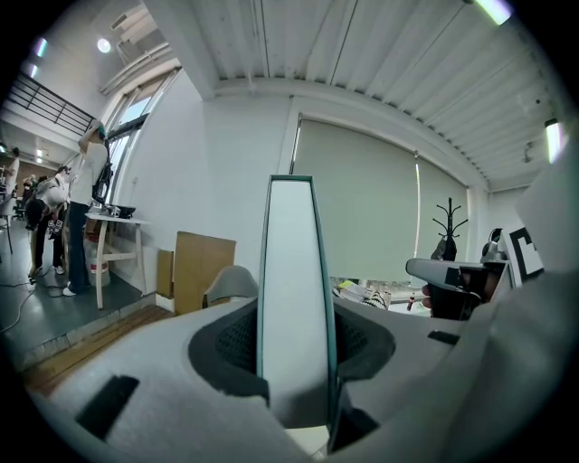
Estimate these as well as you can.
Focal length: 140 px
1. Am I right that the surface at (225, 207) is closer to the camera than the surface at (307, 274), or not? Write 1 for yes and 0 for no.
0
2. Which sits in front relative to the camera, the surface at (190, 225) or the surface at (393, 165)? Reply in plain English.
Checking the surface at (190, 225) against the surface at (393, 165), the one with less depth is the surface at (190, 225).
3. Guess how far the surface at (204, 163) is from the lens. Reply in plain English.
The distance from the camera to the surface at (204, 163) is 115.2cm.
4. Which is the closer of the two, the surface at (222, 209) or the surface at (339, 193)? Reply in plain English.
The surface at (222, 209) and the surface at (339, 193) differ in depth, and the closer of them is the surface at (222, 209).
5. Compute the norm of the vector from the surface at (204, 163) to the surface at (222, 209). Reply in plain English.
Between the surface at (204, 163) and the surface at (222, 209), the distance is 54.3cm.
6. How far apart, point to point, are the surface at (190, 225) and the surface at (225, 207)? Reply in plain English.
The distance separating the surface at (190, 225) and the surface at (225, 207) is roughly 40.3cm.
